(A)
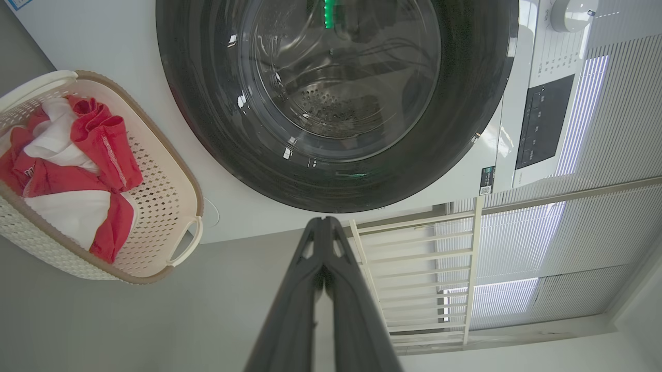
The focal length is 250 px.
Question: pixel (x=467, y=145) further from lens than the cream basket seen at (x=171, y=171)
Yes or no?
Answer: no

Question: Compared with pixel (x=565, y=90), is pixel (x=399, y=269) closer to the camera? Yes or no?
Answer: no

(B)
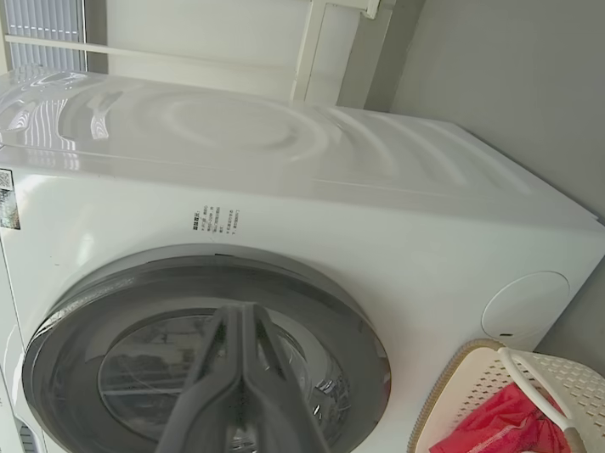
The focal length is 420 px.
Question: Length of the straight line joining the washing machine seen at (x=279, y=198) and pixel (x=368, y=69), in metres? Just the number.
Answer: 0.958

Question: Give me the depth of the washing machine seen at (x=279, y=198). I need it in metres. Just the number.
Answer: 0.432

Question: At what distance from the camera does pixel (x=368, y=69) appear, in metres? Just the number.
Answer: 1.277

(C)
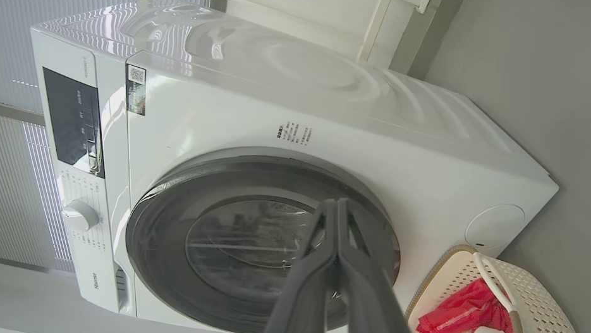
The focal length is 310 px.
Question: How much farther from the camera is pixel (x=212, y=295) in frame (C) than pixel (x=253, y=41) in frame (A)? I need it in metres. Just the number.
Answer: 0.214

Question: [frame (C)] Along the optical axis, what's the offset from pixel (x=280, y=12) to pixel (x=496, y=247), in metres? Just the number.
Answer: -0.646

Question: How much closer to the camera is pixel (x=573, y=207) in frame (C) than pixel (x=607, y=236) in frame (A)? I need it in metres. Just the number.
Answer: 1.443

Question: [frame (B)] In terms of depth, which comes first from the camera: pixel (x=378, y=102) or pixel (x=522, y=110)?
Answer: pixel (x=522, y=110)

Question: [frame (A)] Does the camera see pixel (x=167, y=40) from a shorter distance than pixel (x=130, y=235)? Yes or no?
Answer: yes

